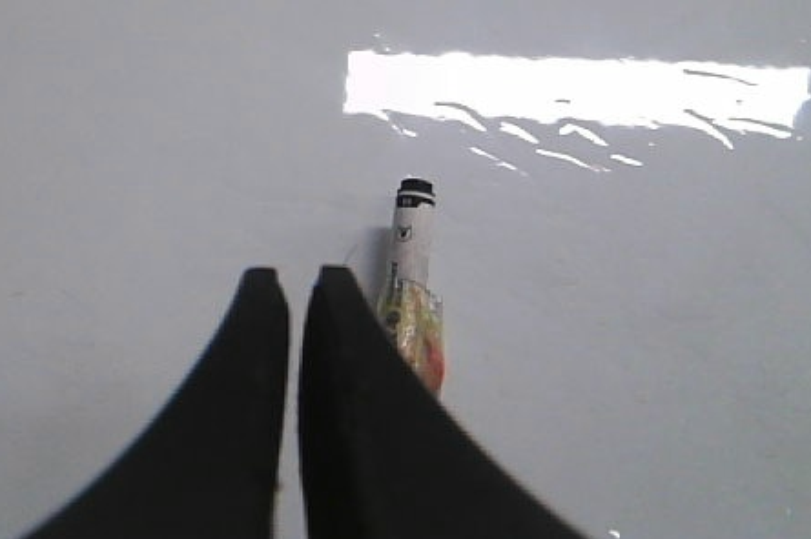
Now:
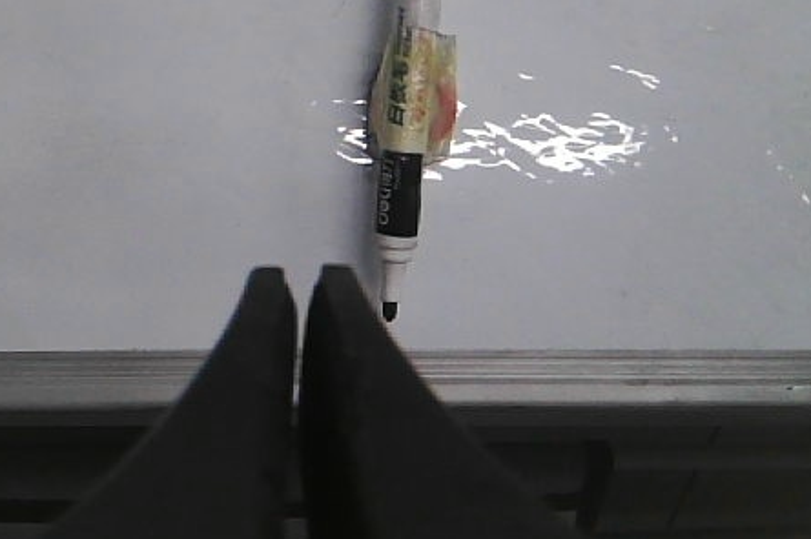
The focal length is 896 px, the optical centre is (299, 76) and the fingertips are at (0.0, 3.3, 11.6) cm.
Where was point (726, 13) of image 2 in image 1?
[680, 303]
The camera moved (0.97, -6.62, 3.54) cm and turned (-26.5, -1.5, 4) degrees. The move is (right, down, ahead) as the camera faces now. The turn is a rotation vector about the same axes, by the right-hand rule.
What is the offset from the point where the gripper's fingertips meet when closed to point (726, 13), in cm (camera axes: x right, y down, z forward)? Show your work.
In image 1: (680, 303)
Lens distortion: small
With the camera's turn undone = (680, 303) rotated by (26.5, 1.5, -4) degrees = (708, -147)
Parallax in y = -147 − 13 = -160 px
Pixels from centre = -147 − 76 = -223 px
Depth = (focal length × move down − pixels from centre × move ahead) / parallax = (896 × (-6.62) − (-223) × 3.54) / (-160) = (-5931.52 − (-789.42)) / (-160) = -5142.1 / (-160) = 32.1 cm
Right of the camera ≈ 15.1 cm
Down from the camera ≈ -2.2 cm
Offset = (right, down, depth) − fingertips = (15.1, -2.2, 32.1) − (0.0, 3.3, 11.6) = (15.1, -5.5, 20.5) cm
Would closing now pinch that exact spot? no
